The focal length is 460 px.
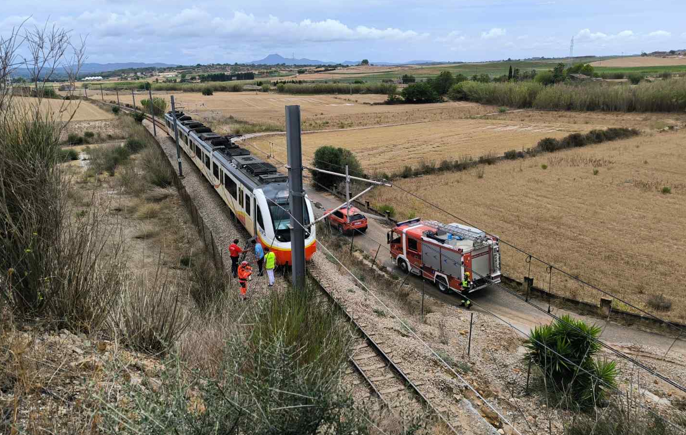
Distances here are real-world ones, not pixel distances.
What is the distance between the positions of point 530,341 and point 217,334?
724cm

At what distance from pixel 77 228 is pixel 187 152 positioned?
24.8 meters

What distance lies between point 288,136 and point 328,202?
19.2 m

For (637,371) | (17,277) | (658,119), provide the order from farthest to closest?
1. (658,119)
2. (637,371)
3. (17,277)

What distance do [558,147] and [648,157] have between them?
7.34m

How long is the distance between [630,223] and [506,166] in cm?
1491

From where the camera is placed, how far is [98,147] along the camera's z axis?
3428cm

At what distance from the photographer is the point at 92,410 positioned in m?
3.69

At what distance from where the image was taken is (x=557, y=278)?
56.3 ft

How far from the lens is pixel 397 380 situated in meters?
9.03

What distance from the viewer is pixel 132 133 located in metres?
39.9

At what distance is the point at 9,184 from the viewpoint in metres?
5.23

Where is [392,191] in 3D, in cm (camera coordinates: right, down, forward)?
(322, -167, 2993)

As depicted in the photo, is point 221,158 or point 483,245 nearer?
point 483,245

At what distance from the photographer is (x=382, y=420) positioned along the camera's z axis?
6371 mm

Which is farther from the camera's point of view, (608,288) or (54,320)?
(608,288)

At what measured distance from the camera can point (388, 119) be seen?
233 feet

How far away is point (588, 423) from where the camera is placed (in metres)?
6.70

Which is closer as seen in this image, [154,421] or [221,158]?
[154,421]

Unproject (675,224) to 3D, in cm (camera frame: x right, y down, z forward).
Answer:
(1672, 35, 2339)

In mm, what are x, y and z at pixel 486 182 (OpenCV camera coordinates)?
(10167, -2498, 32749)

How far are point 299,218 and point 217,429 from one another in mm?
5837

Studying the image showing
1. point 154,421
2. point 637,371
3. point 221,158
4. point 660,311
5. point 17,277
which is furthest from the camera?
point 221,158
